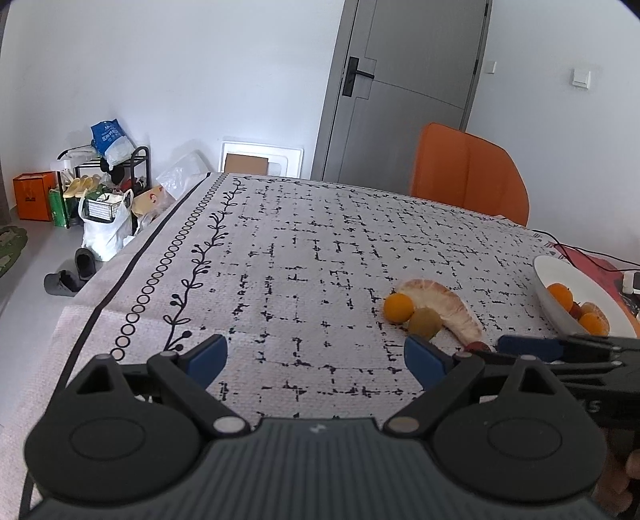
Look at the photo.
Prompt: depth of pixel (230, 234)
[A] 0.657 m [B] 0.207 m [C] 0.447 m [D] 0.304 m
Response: [D]

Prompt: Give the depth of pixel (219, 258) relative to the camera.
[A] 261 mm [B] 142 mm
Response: [A]

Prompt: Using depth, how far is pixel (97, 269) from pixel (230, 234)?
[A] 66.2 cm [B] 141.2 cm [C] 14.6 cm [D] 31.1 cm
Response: [B]

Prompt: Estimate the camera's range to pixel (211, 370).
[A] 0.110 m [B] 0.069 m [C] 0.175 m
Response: [A]

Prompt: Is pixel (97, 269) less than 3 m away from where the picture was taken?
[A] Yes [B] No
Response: [A]

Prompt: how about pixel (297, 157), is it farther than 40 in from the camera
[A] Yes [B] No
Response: [A]

